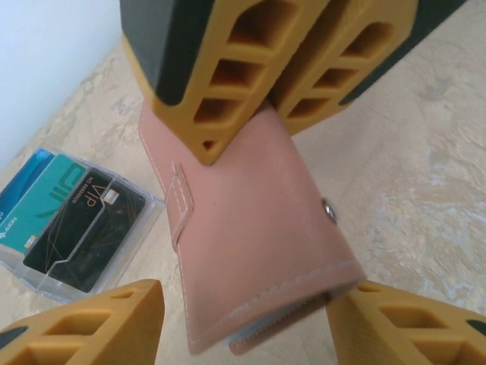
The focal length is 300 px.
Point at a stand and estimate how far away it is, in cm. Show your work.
Position in the image: (72, 220)
Edge pixels: (29, 285), (101, 167)
Apparent size = √((101 - 29)² + (285 - 167)²) = 138 px
Real size ≈ 10.3 cm
Depth = focal length × real size / apparent size = 300 × 10.3 / 138 = 22.4 cm
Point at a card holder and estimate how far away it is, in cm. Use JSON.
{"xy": [250, 251], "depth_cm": 6.5}
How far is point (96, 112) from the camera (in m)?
0.450
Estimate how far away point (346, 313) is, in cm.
7.7
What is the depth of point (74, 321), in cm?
7.1
